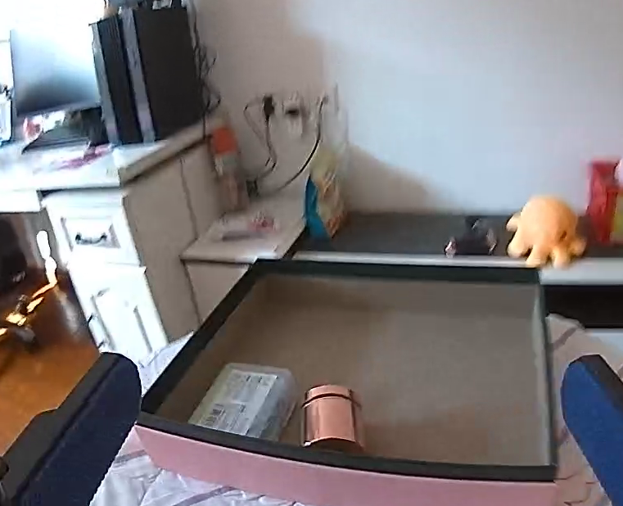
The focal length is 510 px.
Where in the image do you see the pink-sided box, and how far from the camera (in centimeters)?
(358, 478), 27.9 centimeters

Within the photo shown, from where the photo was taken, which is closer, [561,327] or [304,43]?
[561,327]

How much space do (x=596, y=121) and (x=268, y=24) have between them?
1000 millimetres

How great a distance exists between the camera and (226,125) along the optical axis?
1508 mm

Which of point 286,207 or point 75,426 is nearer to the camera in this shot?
point 75,426

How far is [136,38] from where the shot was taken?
1.170 meters

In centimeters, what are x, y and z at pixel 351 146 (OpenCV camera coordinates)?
(11.8, -31.7, 147.8)

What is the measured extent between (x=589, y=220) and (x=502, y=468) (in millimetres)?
1224

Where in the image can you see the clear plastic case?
(244, 398)

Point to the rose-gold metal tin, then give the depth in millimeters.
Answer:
(333, 415), 323 millimeters

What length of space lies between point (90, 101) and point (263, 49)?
60.6 cm

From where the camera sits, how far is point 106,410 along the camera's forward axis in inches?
3.65

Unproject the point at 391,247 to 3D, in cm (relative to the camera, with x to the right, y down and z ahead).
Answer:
(20.9, -1.3, 130.8)

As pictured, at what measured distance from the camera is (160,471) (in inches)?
13.58

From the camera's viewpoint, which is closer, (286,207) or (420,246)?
(420,246)

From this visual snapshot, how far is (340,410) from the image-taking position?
32.7 centimetres

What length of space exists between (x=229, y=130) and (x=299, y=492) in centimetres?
132.0

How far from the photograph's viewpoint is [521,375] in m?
0.376

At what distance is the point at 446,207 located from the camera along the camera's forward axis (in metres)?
1.466

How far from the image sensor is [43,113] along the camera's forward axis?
1.593 m

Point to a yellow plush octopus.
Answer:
[549,228]
